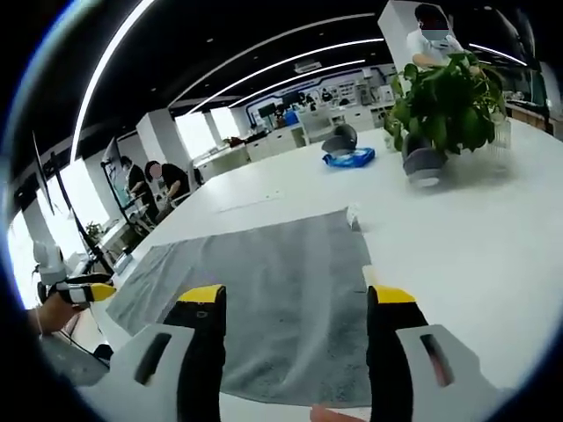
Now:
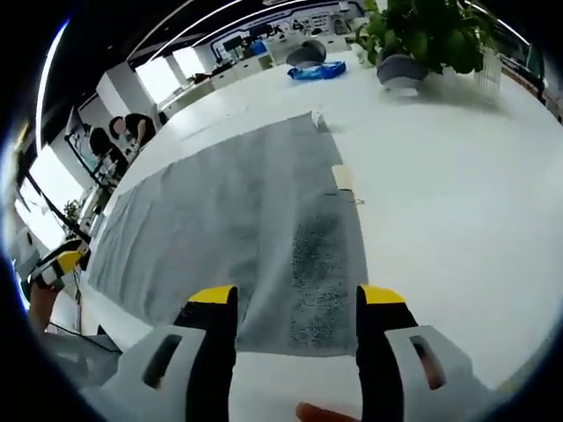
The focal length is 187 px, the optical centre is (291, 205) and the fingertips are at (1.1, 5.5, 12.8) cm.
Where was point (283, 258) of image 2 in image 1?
[319, 338]
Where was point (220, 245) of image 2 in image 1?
[263, 323]
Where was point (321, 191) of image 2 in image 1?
[352, 288]
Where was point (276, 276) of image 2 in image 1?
[312, 351]
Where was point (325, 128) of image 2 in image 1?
[358, 227]
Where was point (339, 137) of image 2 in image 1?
[370, 236]
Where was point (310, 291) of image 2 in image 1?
[339, 362]
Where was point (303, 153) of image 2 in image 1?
[337, 250]
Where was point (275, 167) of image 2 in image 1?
[313, 261]
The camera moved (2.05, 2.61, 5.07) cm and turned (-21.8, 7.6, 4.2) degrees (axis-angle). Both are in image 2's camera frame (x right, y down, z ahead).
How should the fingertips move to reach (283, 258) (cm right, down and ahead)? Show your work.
Same point in image 1: (319, 338)
Lens distortion: too large to triangulate
Depth by eye ≈ 15.8 cm
Right of the camera = (x − centre x) × depth ÷ focal length = (283 − 291) × 15.8 ÷ 187 = -0.7 cm
Down from the camera = (y − centre y) × depth ÷ focal length = (258 − 205) × 15.8 ÷ 187 = 4.5 cm
From the fingertips = (right, down, depth) − fingertips = (-0.7, 4.5, 15.8) − (1.1, 5.5, 12.8) = (-1.8, -1.0, 3.0) cm
If I closed now, would that point be between the fingertips? no
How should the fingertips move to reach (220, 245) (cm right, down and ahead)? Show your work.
Same point in image 1: (263, 323)
Lens distortion: too large to triangulate
Depth by eye ≈ 18.7 cm
Right of the camera ≈ -7.6 cm
Down from the camera ≈ 4.3 cm
From the fingertips = (right, down, depth) − fingertips = (-7.6, 4.3, 18.7) − (1.1, 5.5, 12.8) = (-8.7, -1.2, 5.9) cm
If I closed now, would that point be between the fingertips? no
